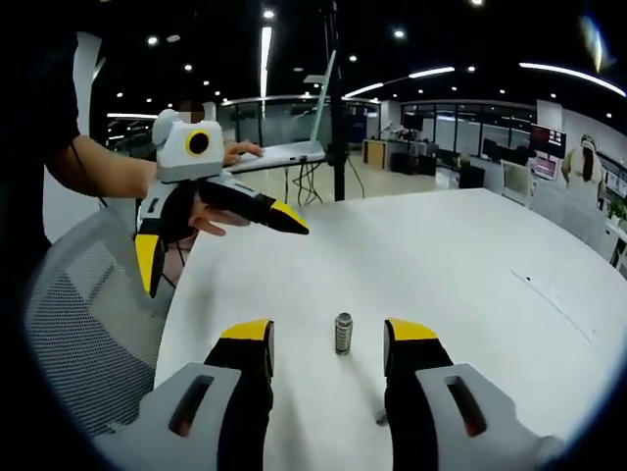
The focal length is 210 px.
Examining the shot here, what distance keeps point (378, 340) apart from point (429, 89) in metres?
6.814

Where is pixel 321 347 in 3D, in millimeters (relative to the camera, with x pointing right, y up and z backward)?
(0, -123, -196)

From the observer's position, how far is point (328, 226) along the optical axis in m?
0.463

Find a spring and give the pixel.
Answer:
(343,334)

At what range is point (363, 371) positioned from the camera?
0.167 metres

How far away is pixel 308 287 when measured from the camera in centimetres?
28.4

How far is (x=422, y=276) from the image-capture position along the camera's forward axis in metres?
0.294

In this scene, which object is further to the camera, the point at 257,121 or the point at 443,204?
the point at 257,121

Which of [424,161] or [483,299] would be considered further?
[424,161]

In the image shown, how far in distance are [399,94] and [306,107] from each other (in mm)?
3027

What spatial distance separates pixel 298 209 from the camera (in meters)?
0.562

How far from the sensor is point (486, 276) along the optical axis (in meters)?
0.271

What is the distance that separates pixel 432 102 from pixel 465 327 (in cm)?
679.0

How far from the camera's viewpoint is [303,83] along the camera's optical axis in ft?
15.583

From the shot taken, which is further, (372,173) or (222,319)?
(372,173)

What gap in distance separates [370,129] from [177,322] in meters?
6.591

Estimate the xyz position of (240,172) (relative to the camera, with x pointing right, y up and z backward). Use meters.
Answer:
(-0.190, 0.139, -0.444)

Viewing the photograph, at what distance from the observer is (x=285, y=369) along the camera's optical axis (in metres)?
0.171
